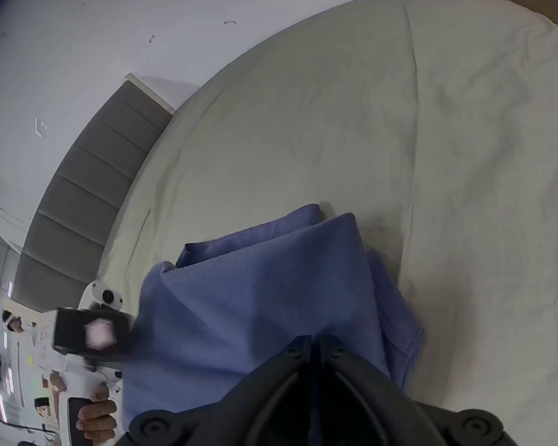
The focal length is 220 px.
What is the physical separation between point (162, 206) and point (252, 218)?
26.3cm

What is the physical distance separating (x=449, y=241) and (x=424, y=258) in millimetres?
18

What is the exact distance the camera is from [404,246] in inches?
4.38

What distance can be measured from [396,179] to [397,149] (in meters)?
0.03

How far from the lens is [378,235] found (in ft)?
0.41

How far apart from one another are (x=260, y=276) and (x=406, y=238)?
0.294 feet

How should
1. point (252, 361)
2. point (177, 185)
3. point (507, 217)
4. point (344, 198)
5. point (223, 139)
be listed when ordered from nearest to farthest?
point (507, 217), point (252, 361), point (344, 198), point (223, 139), point (177, 185)

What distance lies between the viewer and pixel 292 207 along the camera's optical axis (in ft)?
0.58

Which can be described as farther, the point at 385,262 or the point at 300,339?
the point at 385,262

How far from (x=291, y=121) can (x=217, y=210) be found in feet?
0.42

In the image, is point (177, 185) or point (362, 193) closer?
point (362, 193)

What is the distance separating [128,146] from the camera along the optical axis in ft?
2.87

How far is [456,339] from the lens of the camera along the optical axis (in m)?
0.07

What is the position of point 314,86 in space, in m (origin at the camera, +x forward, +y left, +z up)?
(0.259, -0.040, 0.180)

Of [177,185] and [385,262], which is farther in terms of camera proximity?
[177,185]

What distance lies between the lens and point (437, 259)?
9.7 cm

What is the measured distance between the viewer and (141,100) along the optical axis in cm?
94.3

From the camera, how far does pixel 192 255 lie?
0.728 ft

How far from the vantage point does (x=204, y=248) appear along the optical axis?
216mm

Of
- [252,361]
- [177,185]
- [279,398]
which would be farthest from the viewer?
[177,185]

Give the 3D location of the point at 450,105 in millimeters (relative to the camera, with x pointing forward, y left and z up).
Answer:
(130, -134, 103)

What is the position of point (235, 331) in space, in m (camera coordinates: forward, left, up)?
(0.138, 0.032, -0.072)
